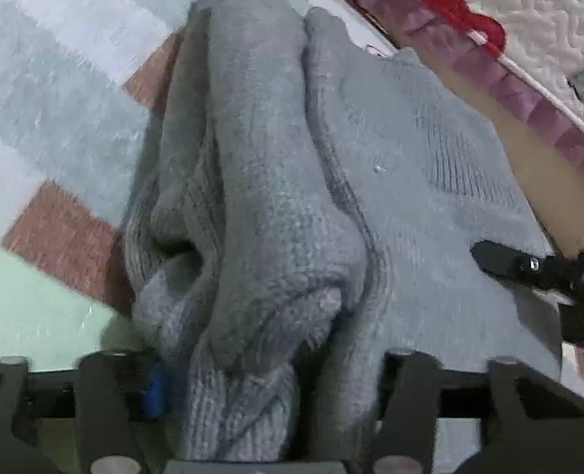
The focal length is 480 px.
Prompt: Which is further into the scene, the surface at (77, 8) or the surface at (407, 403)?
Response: surface at (77, 8)

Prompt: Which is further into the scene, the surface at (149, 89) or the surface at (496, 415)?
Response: surface at (149, 89)

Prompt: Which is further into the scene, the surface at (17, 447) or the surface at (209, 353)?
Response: surface at (209, 353)

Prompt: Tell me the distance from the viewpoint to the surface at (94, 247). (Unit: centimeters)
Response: 15.8

